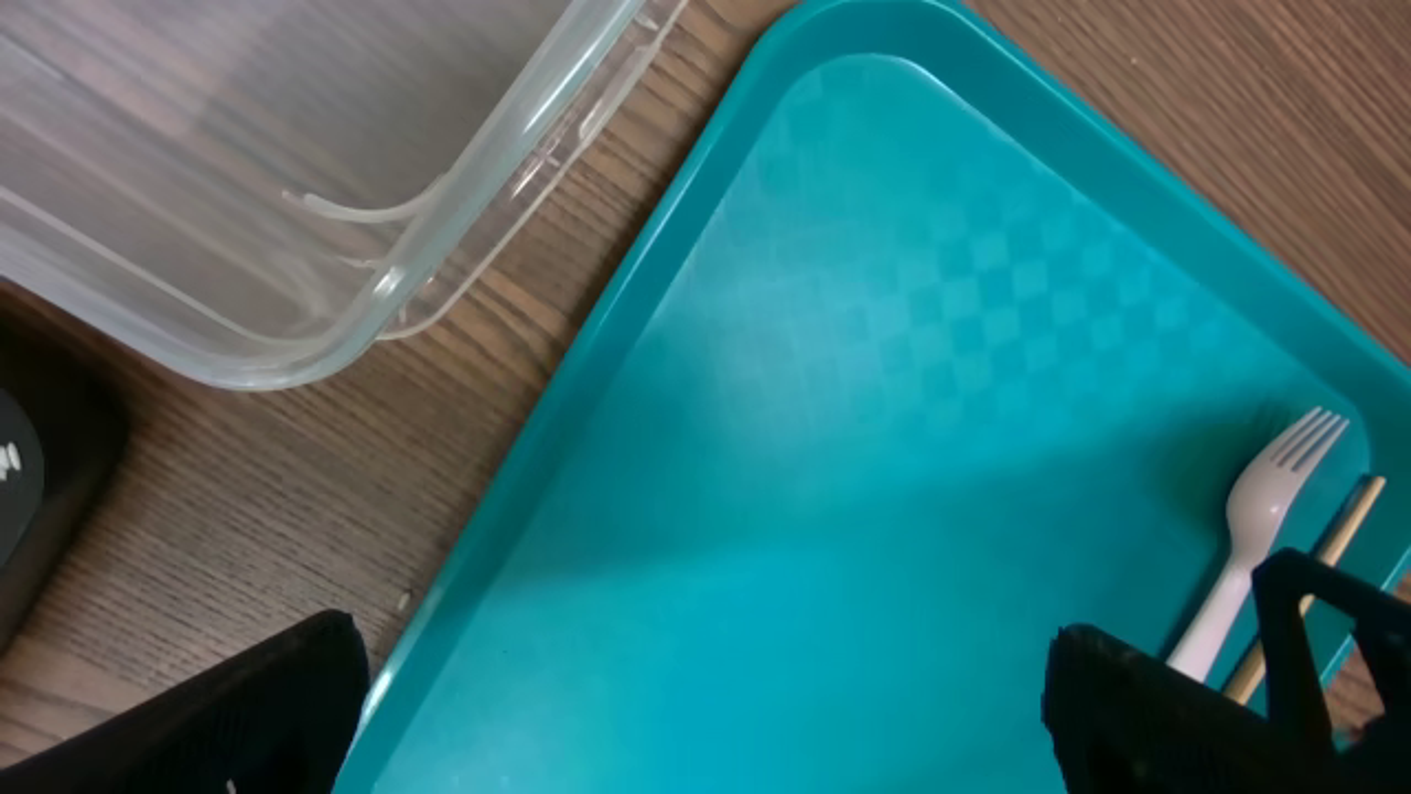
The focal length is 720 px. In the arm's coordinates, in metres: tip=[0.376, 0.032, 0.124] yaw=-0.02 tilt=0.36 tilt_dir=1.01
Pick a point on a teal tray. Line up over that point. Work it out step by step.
Teal tray: pixel (942, 362)
Spot straight below the gripper: (624, 448)
Offset right in the picture ≈ 0.102 m
Offset up in the picture ≈ 0.026 m
Picture right, in the arm's axes = (cos(yaw), sin(yaw)) = (cos(-0.02), sin(-0.02)) = (1.000, -0.020)
Picture up, in the arm's axes = (-sin(yaw), cos(yaw)) = (0.020, 1.000)
Move = offset right × picture right + offset up × picture up = 0.102 × (1.000, -0.020) + 0.026 × (0.020, 1.000) = (0.103, 0.024) m
Goal = tip + move = (0.376, 0.032) + (0.103, 0.024) = (0.479, 0.056) m
Distance to move = √(0.103² + 0.024²) = 0.106 m
Lined up before moving (within 0.02 m)? 0.106 ≥ 0.02, so no
